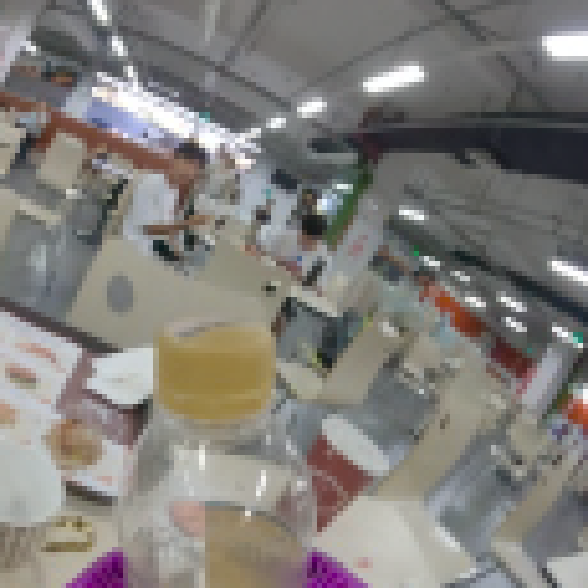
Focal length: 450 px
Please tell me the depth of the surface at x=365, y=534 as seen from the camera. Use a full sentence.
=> The scene depth at the surface at x=365, y=534 is 0.544 m.
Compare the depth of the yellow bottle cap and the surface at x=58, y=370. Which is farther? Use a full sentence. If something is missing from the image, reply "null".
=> Between the surface at x=58, y=370 and the yellow bottle cap, the one that lies farther from the camera is the surface at x=58, y=370.
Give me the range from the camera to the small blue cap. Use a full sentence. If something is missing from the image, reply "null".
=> null
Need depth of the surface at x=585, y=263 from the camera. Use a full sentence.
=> Along the camera's viewing axis, the surface at x=585, y=263 is 4.681 m out.
